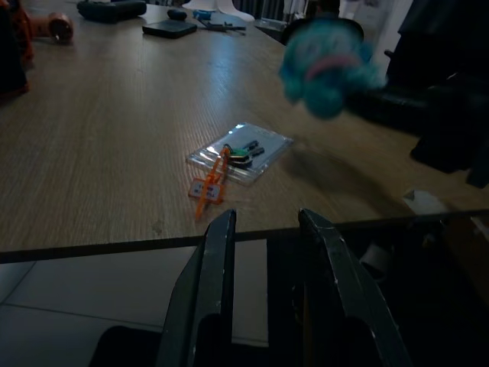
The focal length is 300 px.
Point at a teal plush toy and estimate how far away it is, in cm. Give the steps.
Pixel: (326, 66)
Edges: (284, 86), (368, 46)
Size in the image = √((368 - 284)² + (86 - 46)²) = 93 px
Actual size ≈ 8.3 cm
Distance = focal length × actual size / size in the image = 300 × 8.3 / 93 = 26.8 cm
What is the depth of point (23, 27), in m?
0.371
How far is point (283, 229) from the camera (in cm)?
22.3
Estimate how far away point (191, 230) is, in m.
0.206
